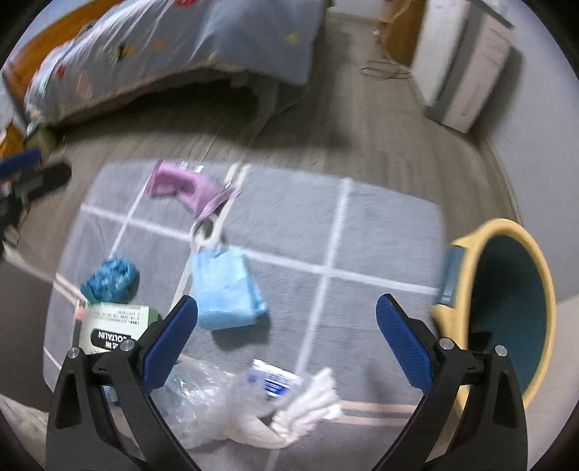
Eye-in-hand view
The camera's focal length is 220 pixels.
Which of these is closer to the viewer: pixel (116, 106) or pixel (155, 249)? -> pixel (155, 249)
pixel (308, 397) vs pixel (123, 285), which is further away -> pixel (123, 285)
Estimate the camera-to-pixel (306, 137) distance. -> 59.0 cm
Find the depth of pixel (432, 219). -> 21.4 cm
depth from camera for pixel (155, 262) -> 20.9 cm
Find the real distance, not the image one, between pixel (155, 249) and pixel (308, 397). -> 20.9 cm
